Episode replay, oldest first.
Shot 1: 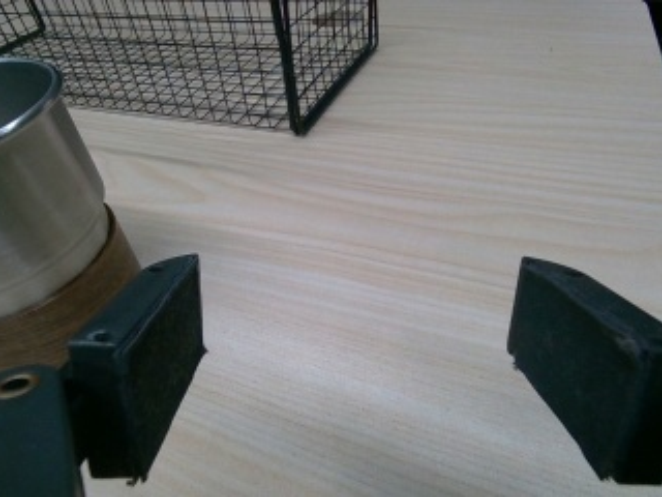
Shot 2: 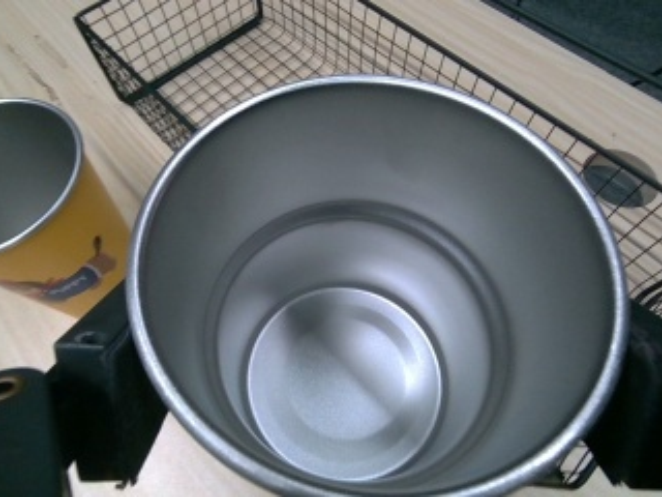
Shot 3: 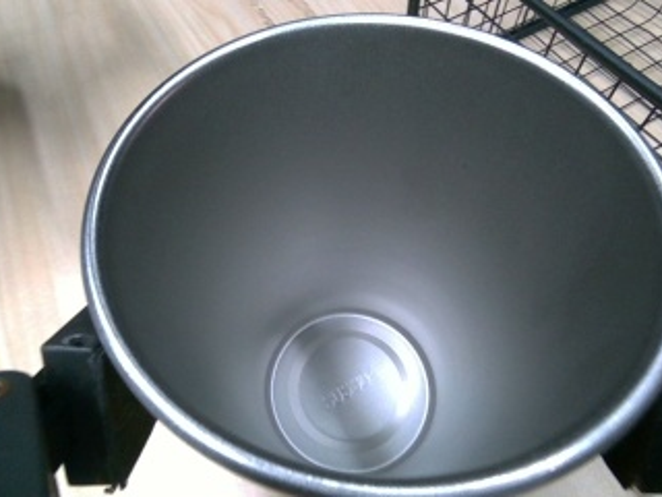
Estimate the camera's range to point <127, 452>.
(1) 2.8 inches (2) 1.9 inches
(1)
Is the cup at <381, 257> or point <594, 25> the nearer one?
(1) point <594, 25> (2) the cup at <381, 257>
(2)
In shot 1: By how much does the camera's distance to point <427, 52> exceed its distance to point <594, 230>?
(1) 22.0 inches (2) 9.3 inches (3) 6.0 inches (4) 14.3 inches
(3)
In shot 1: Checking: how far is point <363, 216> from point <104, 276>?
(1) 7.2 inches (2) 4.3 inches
(2)
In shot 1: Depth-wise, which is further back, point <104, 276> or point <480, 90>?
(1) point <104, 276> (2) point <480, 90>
(2)
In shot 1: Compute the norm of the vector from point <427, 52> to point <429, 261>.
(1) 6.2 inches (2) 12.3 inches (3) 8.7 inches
(3)
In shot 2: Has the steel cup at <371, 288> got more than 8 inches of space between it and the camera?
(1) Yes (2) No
(2)
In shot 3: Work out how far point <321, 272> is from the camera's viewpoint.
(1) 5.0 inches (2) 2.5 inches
(1)
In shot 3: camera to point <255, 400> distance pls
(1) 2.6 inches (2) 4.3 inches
(2)
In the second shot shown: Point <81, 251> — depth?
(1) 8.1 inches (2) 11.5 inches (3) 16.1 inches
(1)
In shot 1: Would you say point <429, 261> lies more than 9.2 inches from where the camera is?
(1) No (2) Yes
(1)
